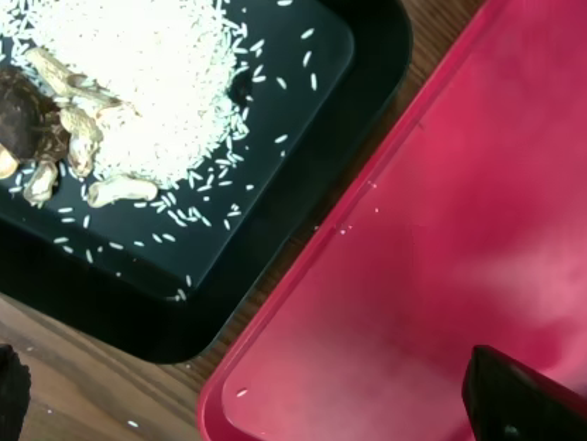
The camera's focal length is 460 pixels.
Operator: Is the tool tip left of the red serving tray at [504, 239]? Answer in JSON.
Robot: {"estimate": true}
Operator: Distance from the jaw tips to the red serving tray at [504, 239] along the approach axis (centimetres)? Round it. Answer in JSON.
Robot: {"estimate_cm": 14}
